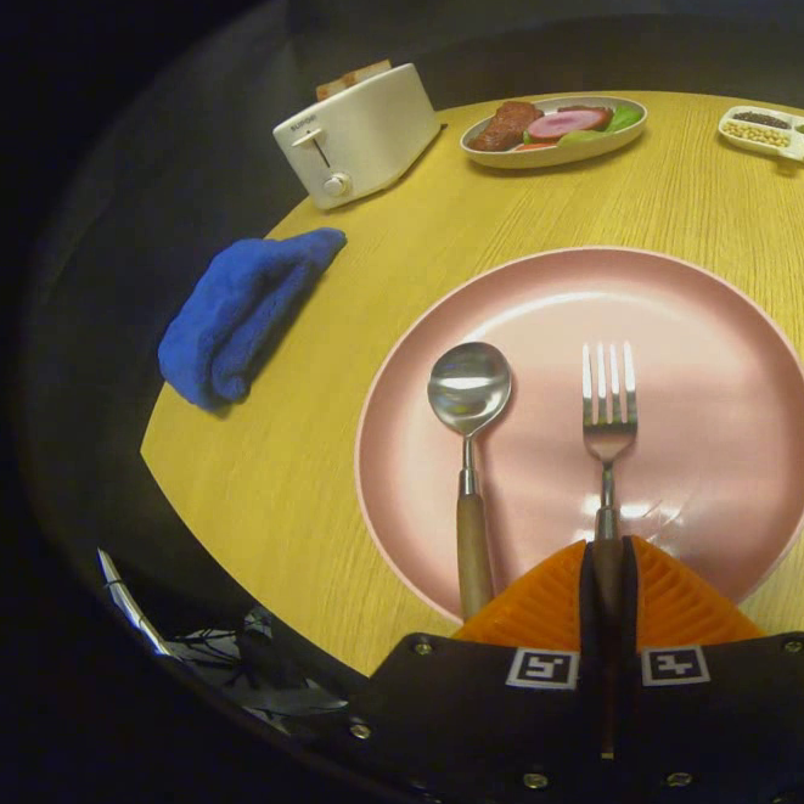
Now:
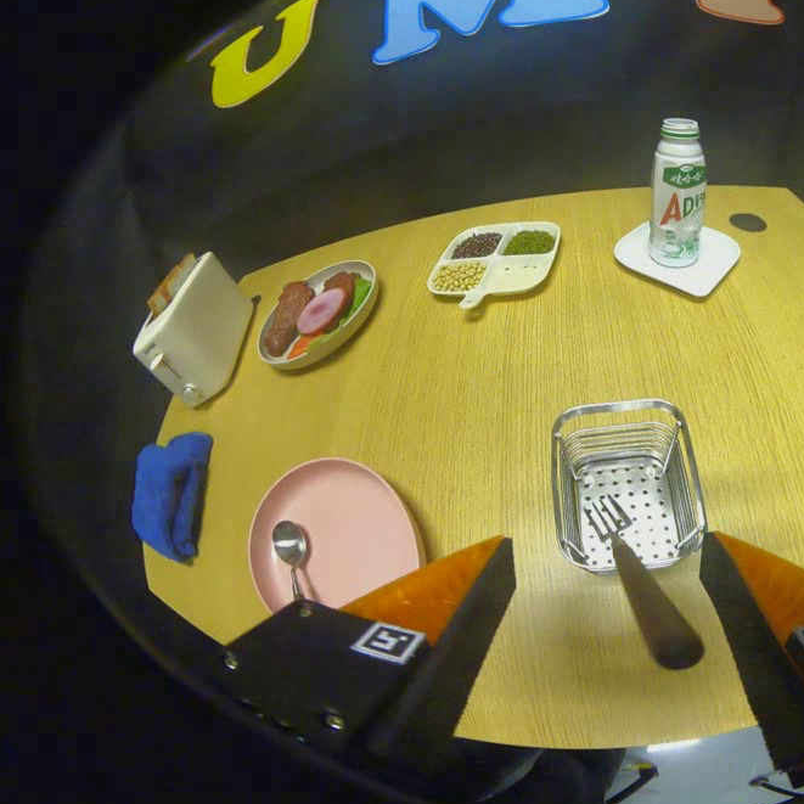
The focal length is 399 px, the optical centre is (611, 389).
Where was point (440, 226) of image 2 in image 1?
[704, 100]
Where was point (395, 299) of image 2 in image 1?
[667, 137]
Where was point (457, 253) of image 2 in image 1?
[742, 118]
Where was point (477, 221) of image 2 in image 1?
[752, 105]
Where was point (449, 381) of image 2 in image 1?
[777, 220]
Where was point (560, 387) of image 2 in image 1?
out of view
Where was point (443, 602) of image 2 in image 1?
on the gripper
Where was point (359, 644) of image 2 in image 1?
on the gripper
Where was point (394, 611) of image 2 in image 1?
on the gripper
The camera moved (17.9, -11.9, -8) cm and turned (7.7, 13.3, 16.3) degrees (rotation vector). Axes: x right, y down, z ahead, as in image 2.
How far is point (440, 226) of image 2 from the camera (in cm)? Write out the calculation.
Same point in image 1: (704, 100)
Lens distortion: too large to triangulate
Estimated depth ≈ 57.0 cm
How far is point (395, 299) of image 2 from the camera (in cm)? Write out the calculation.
Same point in image 1: (667, 137)
Lens distortion: too large to triangulate
Estimated depth ≈ 46.1 cm
